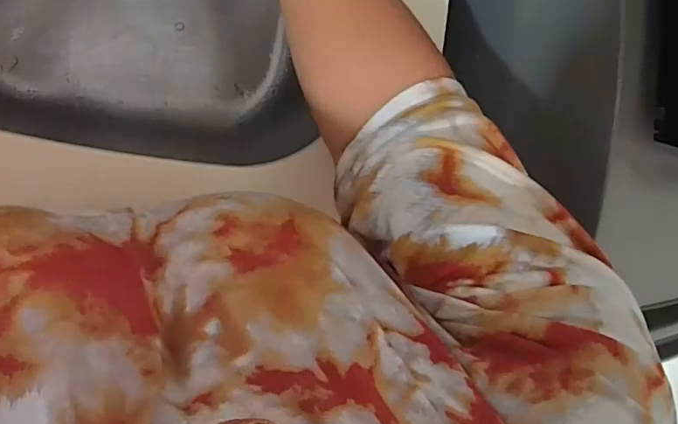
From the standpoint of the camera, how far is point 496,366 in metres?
0.21

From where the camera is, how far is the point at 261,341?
212 mm

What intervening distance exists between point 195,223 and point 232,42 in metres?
0.37

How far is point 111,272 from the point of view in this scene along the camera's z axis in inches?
8.24

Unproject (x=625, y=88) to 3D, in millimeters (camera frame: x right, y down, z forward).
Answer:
(202, -66, 322)

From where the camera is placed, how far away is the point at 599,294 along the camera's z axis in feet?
0.75

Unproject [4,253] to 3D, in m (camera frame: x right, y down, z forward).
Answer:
(-0.128, 0.021, 0.182)

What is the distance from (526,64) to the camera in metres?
0.43

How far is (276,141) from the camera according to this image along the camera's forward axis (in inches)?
20.79

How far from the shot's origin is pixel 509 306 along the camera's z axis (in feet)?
0.75

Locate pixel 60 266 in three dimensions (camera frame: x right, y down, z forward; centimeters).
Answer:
(-10.6, 2.4, 19.0)

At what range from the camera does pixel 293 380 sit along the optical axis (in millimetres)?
200

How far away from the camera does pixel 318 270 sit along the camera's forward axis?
9.20 inches
